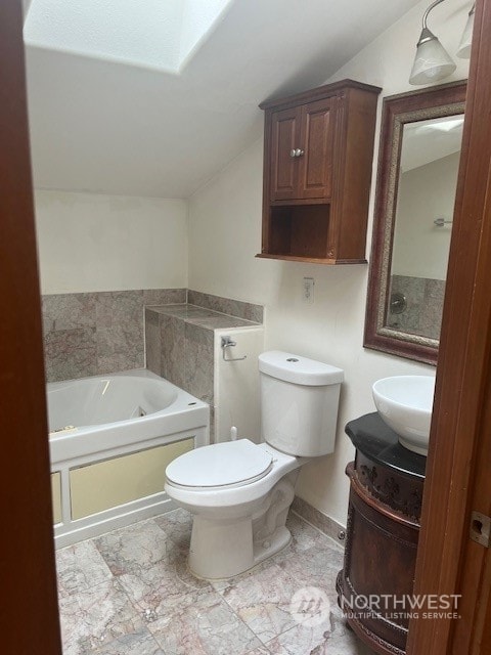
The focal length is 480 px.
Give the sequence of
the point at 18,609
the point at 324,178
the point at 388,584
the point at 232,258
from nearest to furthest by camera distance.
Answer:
the point at 18,609 < the point at 388,584 < the point at 324,178 < the point at 232,258

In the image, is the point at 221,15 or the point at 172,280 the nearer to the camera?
the point at 221,15

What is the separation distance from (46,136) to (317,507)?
2.30 meters

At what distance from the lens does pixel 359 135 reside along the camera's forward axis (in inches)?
75.0

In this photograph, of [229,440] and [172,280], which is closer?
[229,440]

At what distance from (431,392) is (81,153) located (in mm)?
2051

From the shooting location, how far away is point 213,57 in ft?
6.29

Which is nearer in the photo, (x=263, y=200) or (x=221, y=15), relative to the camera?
(x=221, y=15)

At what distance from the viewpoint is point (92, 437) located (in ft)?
7.61

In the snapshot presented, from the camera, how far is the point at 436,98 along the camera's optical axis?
172 centimetres

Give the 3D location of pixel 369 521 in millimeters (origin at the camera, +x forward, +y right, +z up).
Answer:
(1585, 415, -647)

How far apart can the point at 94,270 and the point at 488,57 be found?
8.82 ft

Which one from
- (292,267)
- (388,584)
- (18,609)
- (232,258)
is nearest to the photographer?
(18,609)

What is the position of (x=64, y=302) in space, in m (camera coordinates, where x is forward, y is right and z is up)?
(2.98, -1.13, 0.16)

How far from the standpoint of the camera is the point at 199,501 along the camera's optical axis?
192cm

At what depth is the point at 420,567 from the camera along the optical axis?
89 centimetres

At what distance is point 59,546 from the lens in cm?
229

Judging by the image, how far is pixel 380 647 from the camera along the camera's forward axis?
5.13 ft

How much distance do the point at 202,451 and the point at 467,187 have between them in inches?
70.1

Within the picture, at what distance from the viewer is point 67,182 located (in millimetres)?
2771

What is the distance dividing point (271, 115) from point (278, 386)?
125cm

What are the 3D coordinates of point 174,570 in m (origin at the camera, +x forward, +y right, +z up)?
(2.15, -0.32, -1.10)

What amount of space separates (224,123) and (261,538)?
205cm
